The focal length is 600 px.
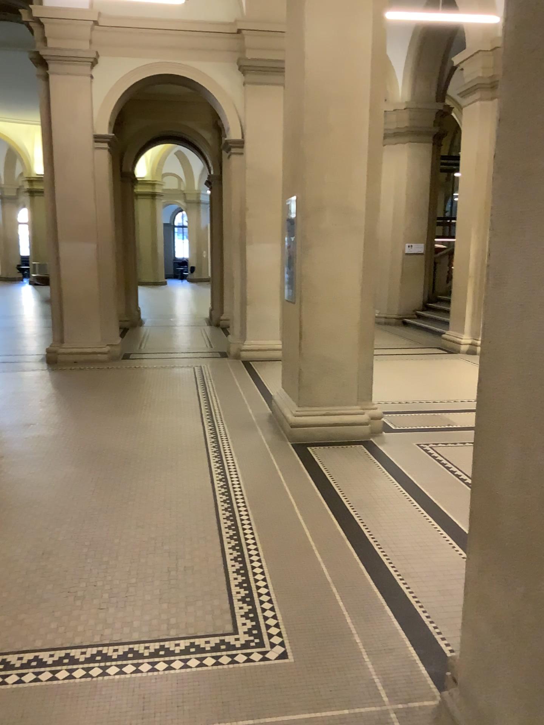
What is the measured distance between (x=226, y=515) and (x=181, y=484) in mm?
582

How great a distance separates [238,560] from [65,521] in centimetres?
113

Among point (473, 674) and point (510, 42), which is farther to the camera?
point (473, 674)

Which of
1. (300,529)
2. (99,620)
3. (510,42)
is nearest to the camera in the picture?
(510,42)

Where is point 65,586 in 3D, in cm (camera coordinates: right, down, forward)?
(-99, 111, 289)

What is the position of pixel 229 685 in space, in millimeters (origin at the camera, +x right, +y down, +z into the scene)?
(-155, 1243, 2260)

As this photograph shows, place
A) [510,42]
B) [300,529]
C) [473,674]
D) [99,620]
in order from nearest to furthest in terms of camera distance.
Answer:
[510,42]
[473,674]
[99,620]
[300,529]

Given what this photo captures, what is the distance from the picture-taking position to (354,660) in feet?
7.85

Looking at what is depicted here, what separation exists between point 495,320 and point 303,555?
203cm

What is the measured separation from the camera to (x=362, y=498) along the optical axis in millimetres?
3979

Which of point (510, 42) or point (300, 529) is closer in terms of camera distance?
point (510, 42)

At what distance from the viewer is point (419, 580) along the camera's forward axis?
2.97 m

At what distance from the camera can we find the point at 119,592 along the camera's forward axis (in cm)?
284

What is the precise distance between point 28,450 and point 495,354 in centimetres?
409

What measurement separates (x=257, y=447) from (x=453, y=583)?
7.41 ft

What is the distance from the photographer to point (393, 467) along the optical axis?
4.53m

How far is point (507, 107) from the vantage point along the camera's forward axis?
1.52 meters

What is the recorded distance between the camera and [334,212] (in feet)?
16.2

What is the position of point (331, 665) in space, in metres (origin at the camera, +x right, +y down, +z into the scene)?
(0.24, 1.22, 2.36)

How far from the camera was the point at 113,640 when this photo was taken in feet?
8.20

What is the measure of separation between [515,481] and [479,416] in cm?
20

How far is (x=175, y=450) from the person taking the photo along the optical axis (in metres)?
4.80

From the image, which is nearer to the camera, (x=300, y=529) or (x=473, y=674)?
(x=473, y=674)
